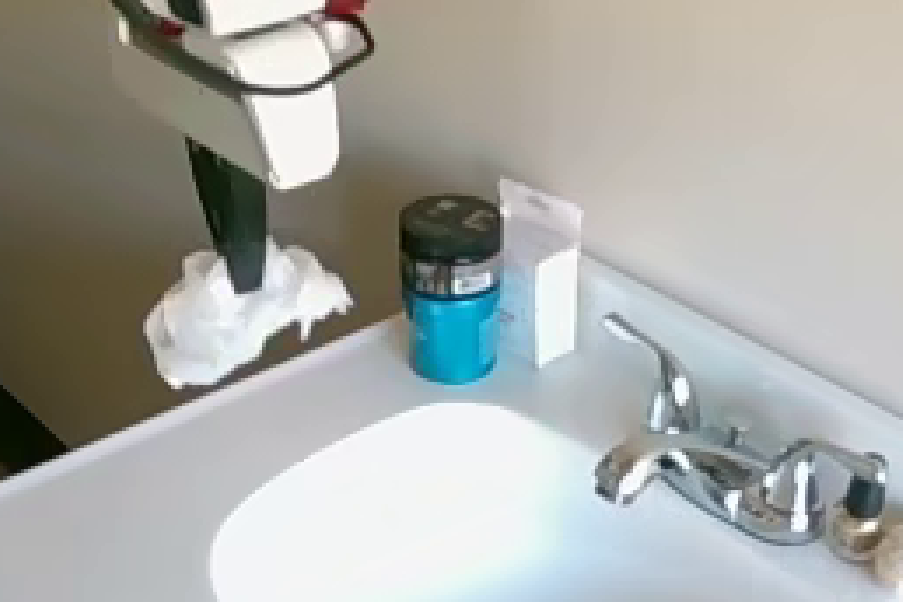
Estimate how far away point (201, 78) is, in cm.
72.3
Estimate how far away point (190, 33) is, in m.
0.685
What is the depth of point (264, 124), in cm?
67.7
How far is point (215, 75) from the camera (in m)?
0.713
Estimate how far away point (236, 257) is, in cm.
80.2
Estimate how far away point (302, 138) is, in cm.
69.2
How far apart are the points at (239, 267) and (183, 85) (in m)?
0.113
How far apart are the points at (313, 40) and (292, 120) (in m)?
0.041
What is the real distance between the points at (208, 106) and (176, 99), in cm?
4.2
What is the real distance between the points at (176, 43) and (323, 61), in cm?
10.4
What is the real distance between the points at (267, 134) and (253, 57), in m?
0.038
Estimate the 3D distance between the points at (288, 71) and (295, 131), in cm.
3.0
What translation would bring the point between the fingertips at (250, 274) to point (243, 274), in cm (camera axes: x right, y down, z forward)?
-0.1, 0.1, -1.3
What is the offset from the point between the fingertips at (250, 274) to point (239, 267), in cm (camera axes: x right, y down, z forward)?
-0.2, -0.2, -1.8
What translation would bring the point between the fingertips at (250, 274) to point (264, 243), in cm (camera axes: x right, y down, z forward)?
1.2, -1.7, -1.6
